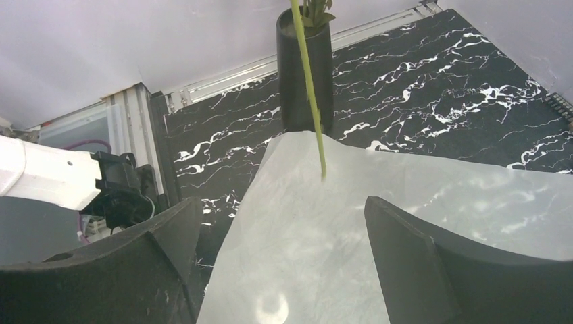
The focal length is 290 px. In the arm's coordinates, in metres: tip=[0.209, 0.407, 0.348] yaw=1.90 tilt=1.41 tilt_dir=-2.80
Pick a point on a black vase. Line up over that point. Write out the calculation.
Black vase: at (295, 104)
Going straight down, the gripper lands at: (306, 290)
Gap right in the image ≈ -0.002 m
Gap up in the image ≈ 0.273 m
Image right, in the arm's axes = (cos(yaw), sin(yaw)) = (cos(1.90), sin(1.90)) = (-0.323, 0.946)
Image up, in the arm's axes = (-sin(yaw), cos(yaw)) = (-0.946, -0.323)
Move = gap right · image right + gap up · image up = -0.002 · (-0.323, 0.946) + 0.273 · (-0.946, -0.323) = (-0.258, -0.090) m
Target = tip + move = (0.209, 0.407) + (-0.258, -0.090) = (-0.049, 0.317) m
Distance to move = √((-0.258)² + (-0.090)²) = 0.273 m
Lined up to begin with (within 0.02 m)? 0.273 ≥ 0.02, so no
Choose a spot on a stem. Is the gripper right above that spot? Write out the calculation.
Stem: at (297, 19)
Going straight down, the gripper lands at: (306, 290)
Gap right in the image ≈ 0.011 m (measured in the arm's xy plane; from this camera angle, the point appears left of the landing spot)
Gap up in the image ≈ 0.284 m
Image right, in the arm's axes = (cos(yaw), sin(yaw)) = (cos(1.90), sin(1.90)) = (-0.323, 0.946)
Image up, in the arm's axes = (-sin(yaw), cos(yaw)) = (-0.946, -0.323)
Move = gap right · image right + gap up · image up = 0.011 · (-0.323, 0.946) + 0.284 · (-0.946, -0.323) = (-0.272, -0.081) m
Target = tip + move = (0.209, 0.407) + (-0.272, -0.081) = (-0.063, 0.326) m
Distance to move = √((-0.272)² + (-0.081)²) = 0.284 m
Lined up (within 0.02 m)? 0.284 ≥ 0.02, so no
